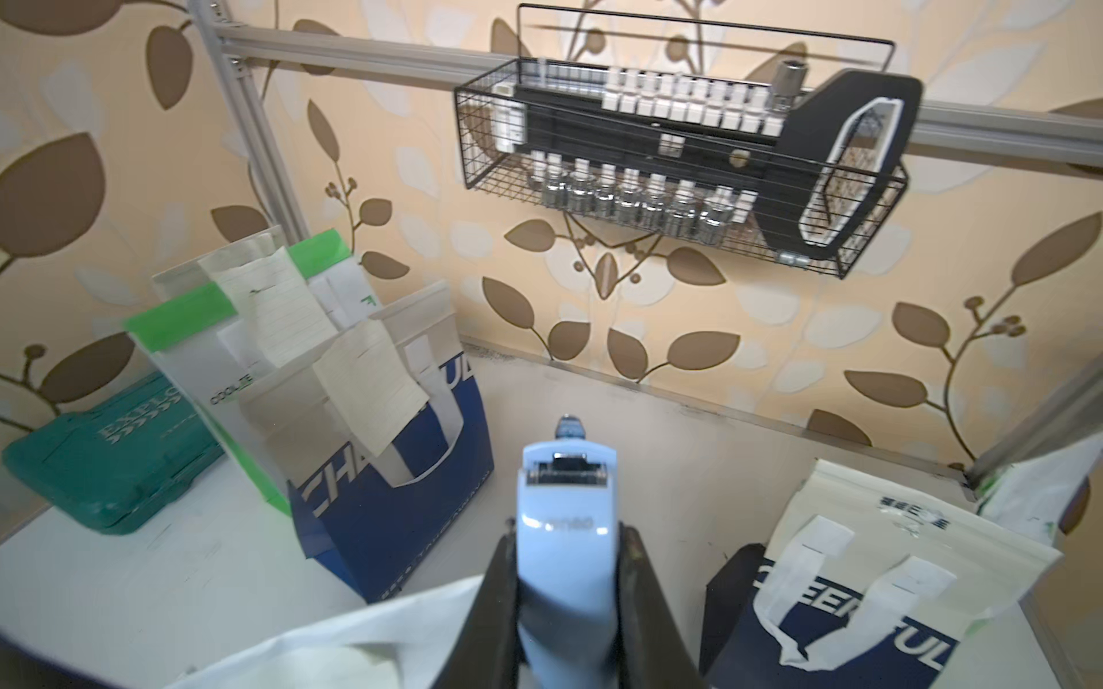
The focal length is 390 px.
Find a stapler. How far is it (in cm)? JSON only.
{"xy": [569, 608], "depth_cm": 8.5}
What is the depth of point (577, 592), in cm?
8.6
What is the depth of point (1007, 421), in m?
0.536
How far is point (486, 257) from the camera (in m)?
0.618
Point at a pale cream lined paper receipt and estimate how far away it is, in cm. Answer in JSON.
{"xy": [377, 398], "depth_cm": 34.9}
